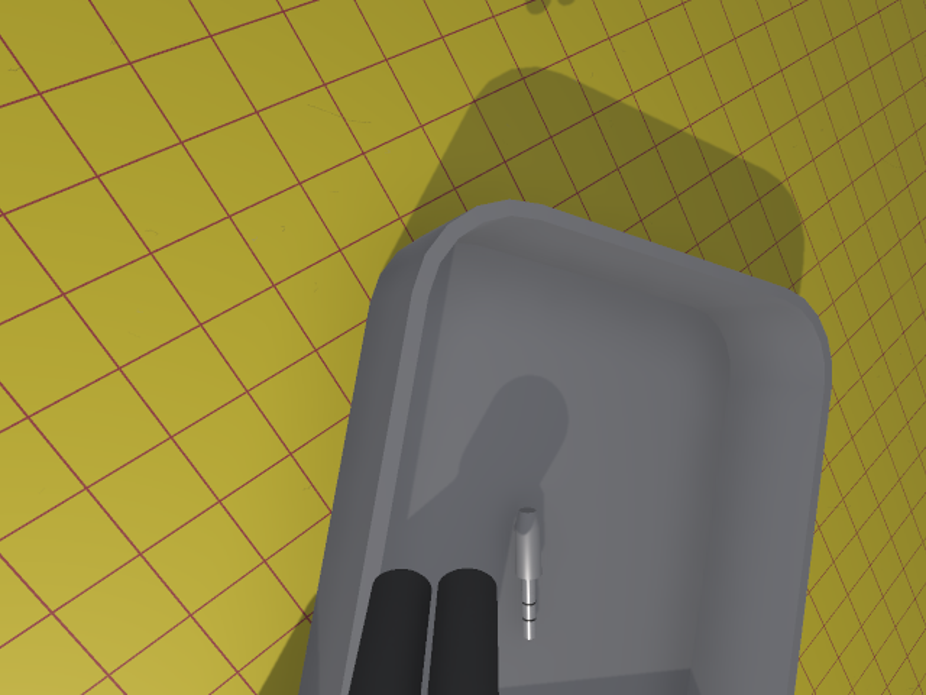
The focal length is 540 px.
gripper pushed 11 cm where it points... still short of the bin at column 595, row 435? Answer yes or no.
Answer:
yes
Is the gap between the fingertips and the spot at column 167, row 449 smaller than 30 cm? Answer yes or no.
Answer:
yes
Measured only along the gripper's pointing direction, how far away from the fingertips is the spot at column 890, row 548 in cm? Tell me briefly.
Answer:
Looks like 22.1 cm.
does the spot at column 727, row 319 fall within 50 cm of gripper tips
Answer yes or no.
Answer:
yes
Which side of the fingers is the bin on, and how far over in cm? Tell me briefly.
Answer:
6.3 cm to the right, approximately.
